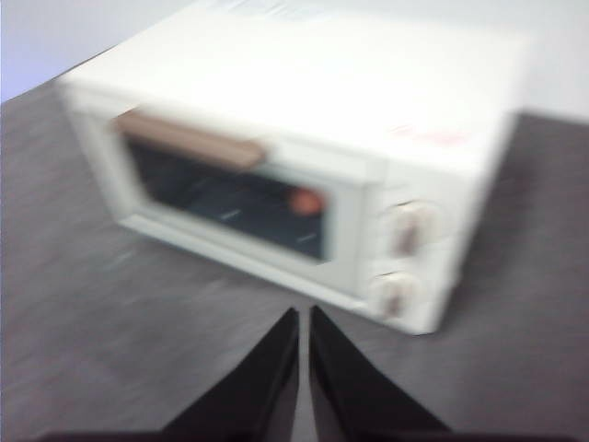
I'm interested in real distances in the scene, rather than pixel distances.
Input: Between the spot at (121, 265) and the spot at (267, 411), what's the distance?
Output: 0.452 m
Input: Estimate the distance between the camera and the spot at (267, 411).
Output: 0.073 m
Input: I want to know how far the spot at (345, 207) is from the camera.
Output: 0.310 m
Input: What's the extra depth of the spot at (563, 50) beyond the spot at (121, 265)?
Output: 0.101 m
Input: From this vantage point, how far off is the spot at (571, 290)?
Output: 0.419 m
